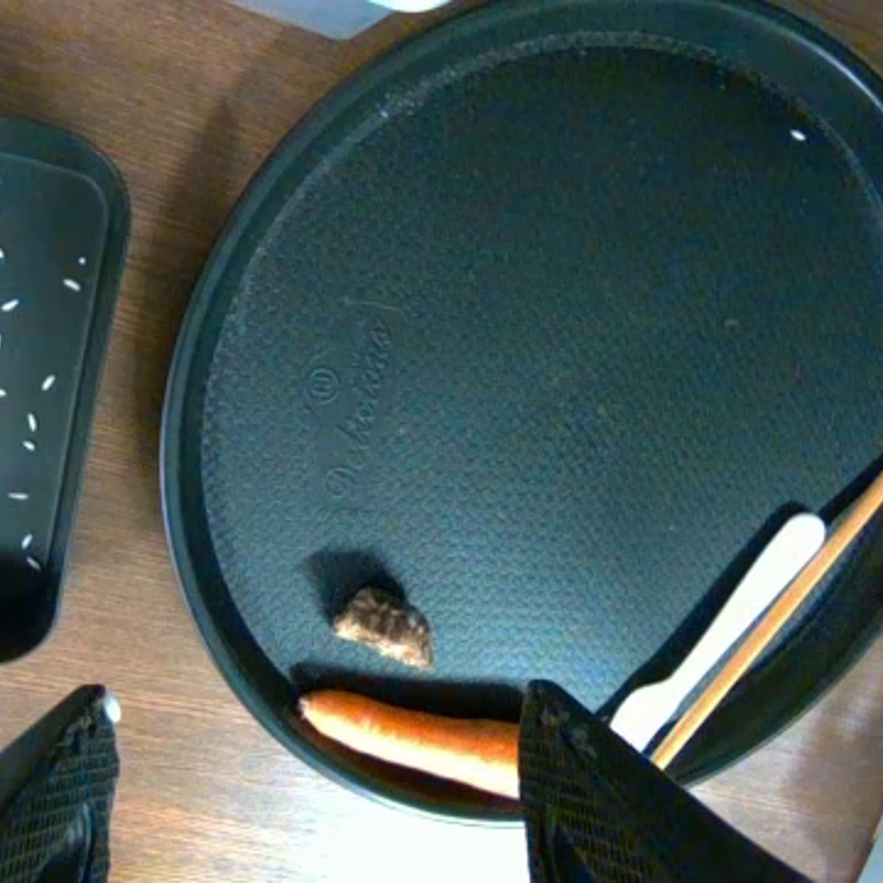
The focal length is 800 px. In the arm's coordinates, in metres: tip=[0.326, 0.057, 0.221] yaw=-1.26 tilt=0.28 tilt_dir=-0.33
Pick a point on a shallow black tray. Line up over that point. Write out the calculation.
Shallow black tray: at (580, 332)
Spot straight below the gripper: (223, 396)
Gap right in the image ≈ 0.148 m
Gap up in the image ≈ 0.024 m
Image right, in the arm's axes = (cos(yaw), sin(yaw)) = (cos(-1.26), sin(-1.26)) = (0.306, -0.952)
Image up, in the arm's axes = (-sin(yaw), cos(yaw)) = (0.952, 0.306)
Move = gap right × image right + gap up × image up = 0.148 × (0.306, -0.952) + 0.024 × (0.952, 0.306) = (0.068, -0.134) m
New position = tip + move = (0.326, 0.057) + (0.068, -0.134) = (0.394, -0.077) m
Length of the move = √(0.068² + (-0.134)²) = 0.150 m
Lined up before moving (within 0.02 m)? 0.150 ≥ 0.02, so no
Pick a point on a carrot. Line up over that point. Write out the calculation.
Carrot: at (459, 749)
Spot straight below the gripper: (223, 396)
Gap right in the image ≈ 0.099 m
Gap up in the image ≈ -0.155 m
Image right, in the arm's axes = (cos(yaw), sin(yaw)) = (cos(-1.26), sin(-1.26)) = (0.306, -0.952)
Image up, in the arm's axes = (-sin(yaw), cos(yaw)) = (0.952, 0.306)
Move = gap right × image right + gap up × image up = 0.099 × (0.306, -0.952) + (-0.155) × (0.952, 0.306) = (-0.117, -0.142) m
New position = tip + move = (0.326, 0.057) + (-0.117, -0.142) = (0.209, -0.085) m
Length of the move = √((-0.117)² + (-0.142)²) = 0.184 m
Lined up before moving (within 0.02 m)? 0.184 ≥ 0.02, so no
